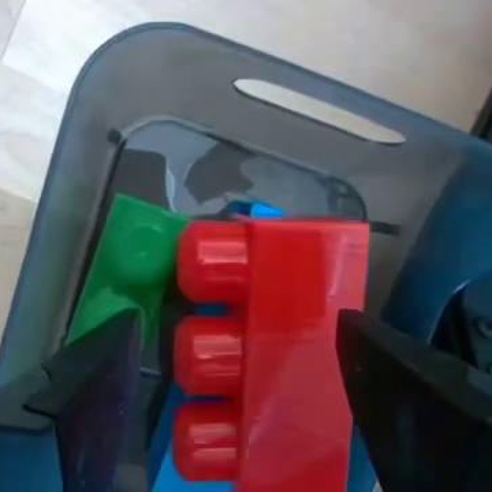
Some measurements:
(1) If the robot picked up the red block at (283, 347), would it need to carry it left or right to reach the green block at (123, 267)?
Solution: left
(2) Would advancing the gripper 2.2 cm along its pointing direction carry the fingertips beyond the point level with the green block at (123, 267)?
Solution: no
(3) Would the gripper fingertips undershoot the red block at (283, 347) given a forward move of 8 cm?
Solution: no
(4) Which way in the image should the gripper move, vertically, to close in on the red block at (283, 347)? Reply with up or down.
Solution: down
(5) Up or down in the image: which way must the green block at (123, 267) move to reach the red block at (283, 347)?
Solution: down
